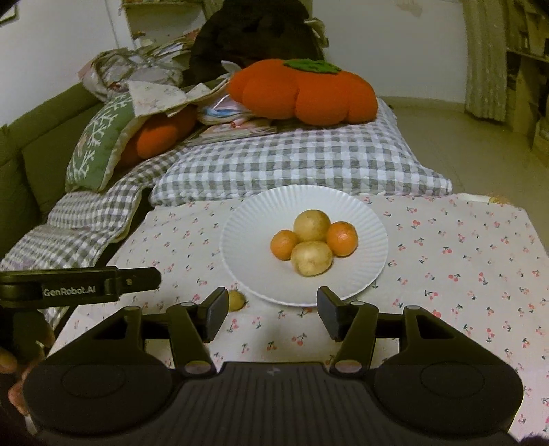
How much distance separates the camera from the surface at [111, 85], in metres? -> roughly 0.758m
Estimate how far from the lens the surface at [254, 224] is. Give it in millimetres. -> roughly 376mm
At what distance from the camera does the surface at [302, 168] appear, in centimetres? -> roughly 44.6cm
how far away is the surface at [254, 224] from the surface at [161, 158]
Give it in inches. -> roughly 17.2in
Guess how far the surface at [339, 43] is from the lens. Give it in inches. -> roughly 66.0in
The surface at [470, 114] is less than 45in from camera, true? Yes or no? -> no
